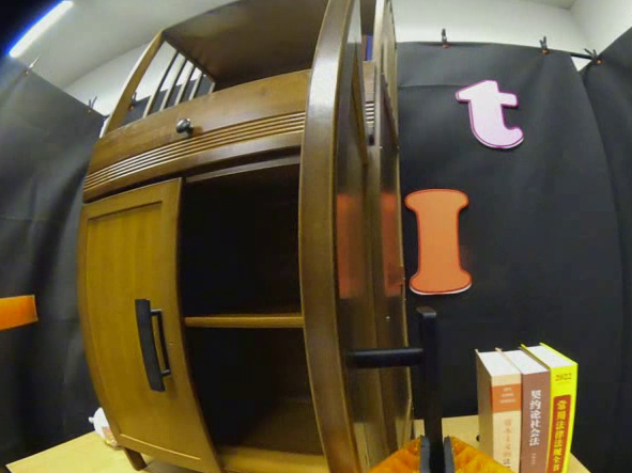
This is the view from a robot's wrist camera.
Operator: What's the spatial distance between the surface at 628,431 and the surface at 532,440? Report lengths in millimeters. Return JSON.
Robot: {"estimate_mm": 699}
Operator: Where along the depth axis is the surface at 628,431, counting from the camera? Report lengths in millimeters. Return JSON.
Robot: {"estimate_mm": 519}
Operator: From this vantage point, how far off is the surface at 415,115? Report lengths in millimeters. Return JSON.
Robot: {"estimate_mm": 984}
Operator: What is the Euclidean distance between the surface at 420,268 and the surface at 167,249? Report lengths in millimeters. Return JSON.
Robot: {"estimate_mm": 677}
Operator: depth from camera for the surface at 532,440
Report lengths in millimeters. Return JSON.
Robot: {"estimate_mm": 322}
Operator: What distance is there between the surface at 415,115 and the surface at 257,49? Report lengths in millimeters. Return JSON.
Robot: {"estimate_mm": 546}
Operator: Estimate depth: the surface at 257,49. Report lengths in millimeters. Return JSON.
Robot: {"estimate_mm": 854}
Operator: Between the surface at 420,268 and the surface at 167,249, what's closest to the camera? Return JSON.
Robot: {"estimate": "surface at 167,249"}
